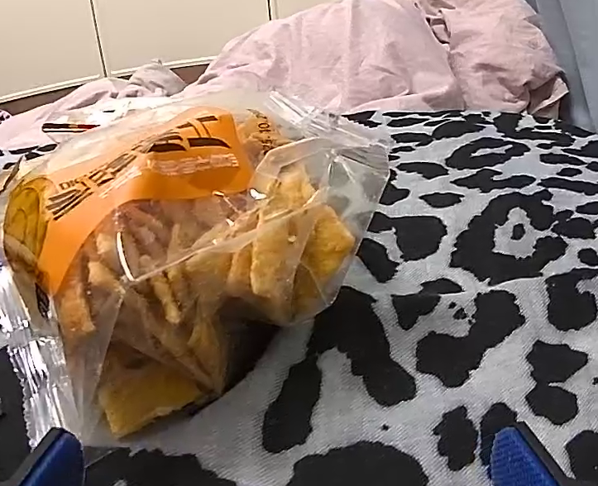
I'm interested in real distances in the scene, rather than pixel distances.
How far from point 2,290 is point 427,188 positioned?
19.8cm

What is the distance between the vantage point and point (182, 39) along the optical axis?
1.201 metres

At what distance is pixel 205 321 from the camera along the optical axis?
128 mm

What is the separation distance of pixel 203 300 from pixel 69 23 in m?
1.316

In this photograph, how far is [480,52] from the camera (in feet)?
2.497

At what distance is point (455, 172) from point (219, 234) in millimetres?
172

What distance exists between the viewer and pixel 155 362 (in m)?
0.132

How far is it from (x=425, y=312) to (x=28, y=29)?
1.381 m

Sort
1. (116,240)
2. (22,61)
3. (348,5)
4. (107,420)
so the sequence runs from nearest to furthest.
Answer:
(116,240), (107,420), (348,5), (22,61)

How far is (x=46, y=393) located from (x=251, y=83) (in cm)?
74.4

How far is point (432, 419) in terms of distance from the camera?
0.139 meters

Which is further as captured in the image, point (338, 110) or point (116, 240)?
point (338, 110)

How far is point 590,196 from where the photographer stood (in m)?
0.238

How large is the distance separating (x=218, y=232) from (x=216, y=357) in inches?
1.35

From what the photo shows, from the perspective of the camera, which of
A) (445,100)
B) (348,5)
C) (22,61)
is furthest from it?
(22,61)

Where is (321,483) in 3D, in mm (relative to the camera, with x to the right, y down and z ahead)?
(6, 63, 123)

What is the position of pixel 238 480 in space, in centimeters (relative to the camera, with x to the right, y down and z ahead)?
(-1.6, 6.3, 12.4)

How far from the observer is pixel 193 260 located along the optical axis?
125 mm

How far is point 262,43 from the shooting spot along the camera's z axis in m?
0.859

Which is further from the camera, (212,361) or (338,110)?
(338,110)

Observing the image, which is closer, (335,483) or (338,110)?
(335,483)

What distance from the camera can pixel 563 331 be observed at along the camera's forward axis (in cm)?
16.1

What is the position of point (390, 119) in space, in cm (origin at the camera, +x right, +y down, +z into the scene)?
(6.1, -8.3, 32.8)
